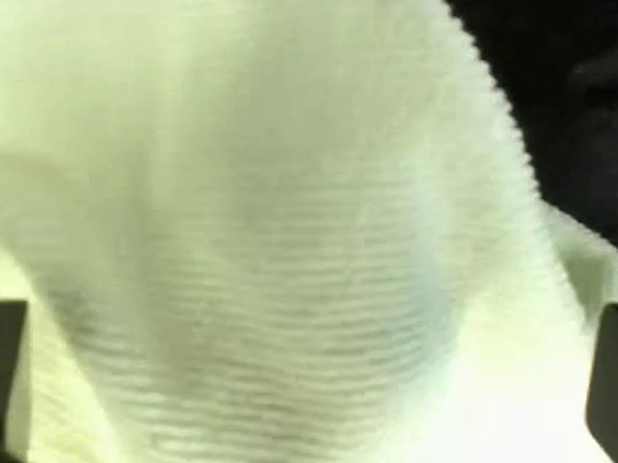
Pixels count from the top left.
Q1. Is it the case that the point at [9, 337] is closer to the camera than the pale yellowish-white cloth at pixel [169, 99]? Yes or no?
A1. yes

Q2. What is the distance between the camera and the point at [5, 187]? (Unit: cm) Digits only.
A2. 16.3

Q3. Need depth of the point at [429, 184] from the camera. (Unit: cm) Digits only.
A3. 17.5

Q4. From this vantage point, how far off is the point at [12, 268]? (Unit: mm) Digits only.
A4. 156

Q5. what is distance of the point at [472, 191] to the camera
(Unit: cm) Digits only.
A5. 17.9

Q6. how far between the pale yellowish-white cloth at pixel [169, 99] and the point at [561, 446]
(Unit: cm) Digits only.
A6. 8.8

